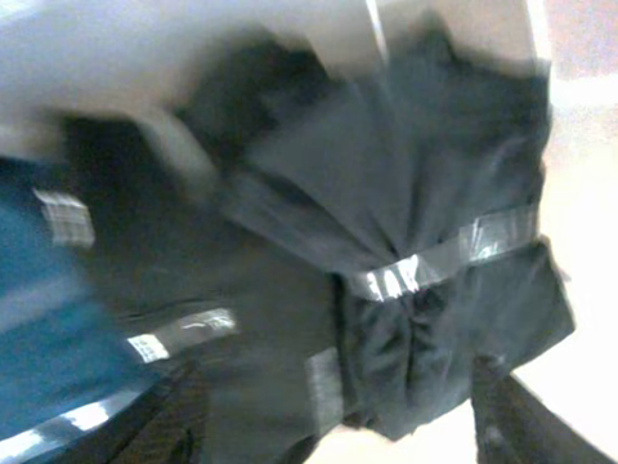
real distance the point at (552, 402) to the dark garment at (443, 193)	17 cm
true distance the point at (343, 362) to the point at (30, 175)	15 cm
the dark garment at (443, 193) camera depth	15 cm
